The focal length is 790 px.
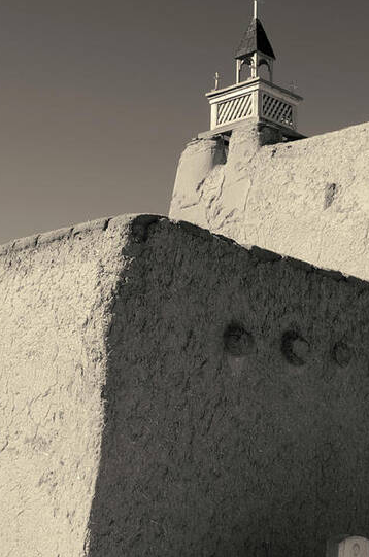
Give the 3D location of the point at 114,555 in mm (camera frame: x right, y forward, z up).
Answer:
(-353, 3935, -1407)

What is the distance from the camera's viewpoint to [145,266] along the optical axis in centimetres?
426

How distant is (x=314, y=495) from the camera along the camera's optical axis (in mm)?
5353

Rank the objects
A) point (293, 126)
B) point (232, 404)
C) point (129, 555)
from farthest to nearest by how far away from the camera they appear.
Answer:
1. point (293, 126)
2. point (232, 404)
3. point (129, 555)

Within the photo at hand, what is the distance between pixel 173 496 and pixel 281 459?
3.45 ft

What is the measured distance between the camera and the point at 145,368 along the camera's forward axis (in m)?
4.21

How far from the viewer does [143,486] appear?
413 cm

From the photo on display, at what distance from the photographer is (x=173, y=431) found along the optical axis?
4.34 m

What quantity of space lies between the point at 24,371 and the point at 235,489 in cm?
145

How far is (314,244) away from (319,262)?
0.64 feet

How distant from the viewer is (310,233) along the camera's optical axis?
8.32 meters

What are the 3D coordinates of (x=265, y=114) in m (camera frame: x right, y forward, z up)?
(1.04, 10.21, 2.10)

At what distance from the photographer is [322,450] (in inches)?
215

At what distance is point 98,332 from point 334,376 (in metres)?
2.20

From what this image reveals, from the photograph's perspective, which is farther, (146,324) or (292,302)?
(292,302)

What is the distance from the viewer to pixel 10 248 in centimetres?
475

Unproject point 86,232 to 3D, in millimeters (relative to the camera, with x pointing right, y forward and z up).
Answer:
(-547, 4374, 257)

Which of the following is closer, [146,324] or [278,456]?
[146,324]

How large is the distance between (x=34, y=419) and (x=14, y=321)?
609 mm

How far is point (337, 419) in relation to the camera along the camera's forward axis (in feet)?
18.5

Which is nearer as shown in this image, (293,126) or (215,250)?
(215,250)

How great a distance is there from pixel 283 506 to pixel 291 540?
24 cm

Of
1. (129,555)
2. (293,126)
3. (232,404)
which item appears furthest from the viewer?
(293,126)
